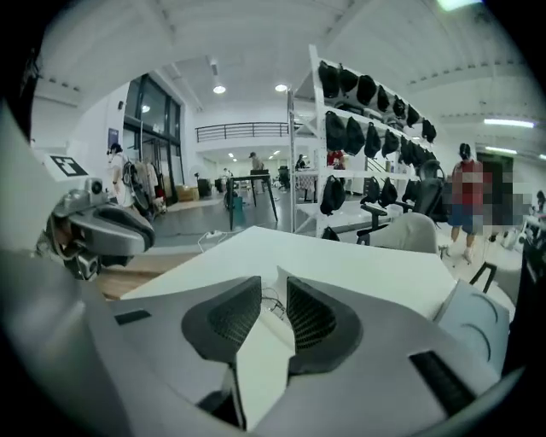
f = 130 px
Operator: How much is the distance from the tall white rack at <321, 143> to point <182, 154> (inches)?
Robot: 269.3
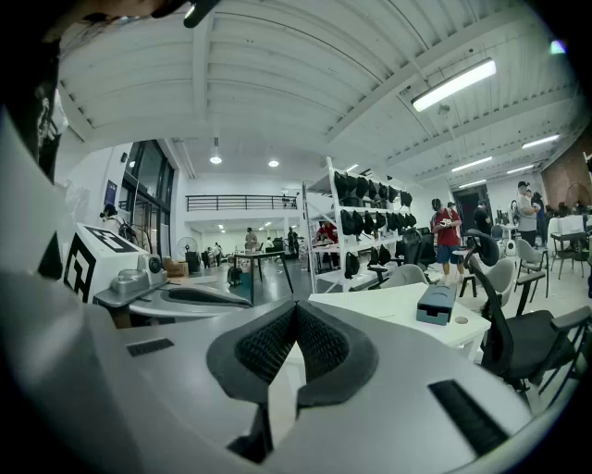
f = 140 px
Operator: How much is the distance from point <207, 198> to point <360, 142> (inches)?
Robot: 265.2
